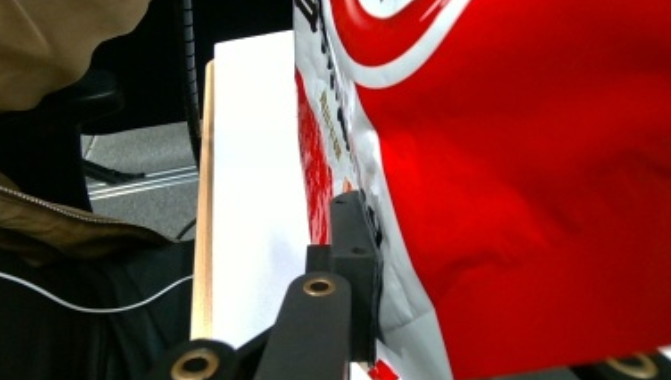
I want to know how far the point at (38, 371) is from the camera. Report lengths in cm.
Approximately 22.4 cm.
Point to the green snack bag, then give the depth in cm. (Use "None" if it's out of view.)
None
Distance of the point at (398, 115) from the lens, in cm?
Approximately 7.2 cm.
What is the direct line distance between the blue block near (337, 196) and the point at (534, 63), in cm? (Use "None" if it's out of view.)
None
